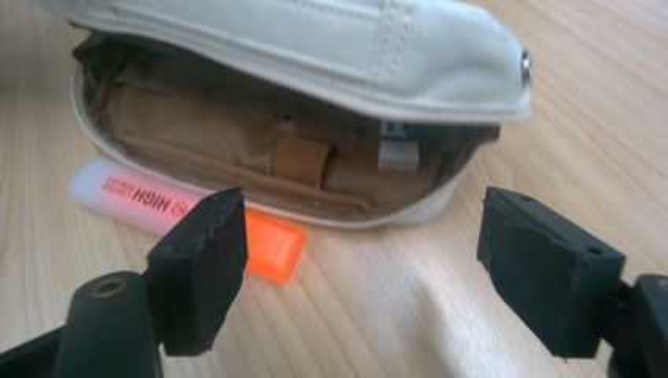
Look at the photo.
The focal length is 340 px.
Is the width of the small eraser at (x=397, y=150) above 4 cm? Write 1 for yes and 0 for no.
0
